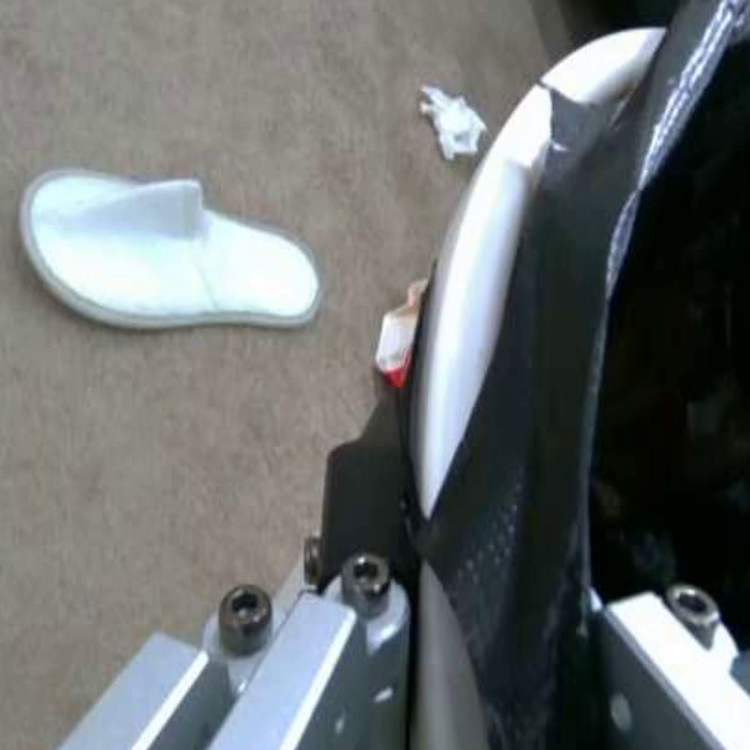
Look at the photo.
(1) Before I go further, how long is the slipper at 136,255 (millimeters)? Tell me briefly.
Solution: I'd guess 266 mm.
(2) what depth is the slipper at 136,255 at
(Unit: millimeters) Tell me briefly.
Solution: 497 mm, roughly.
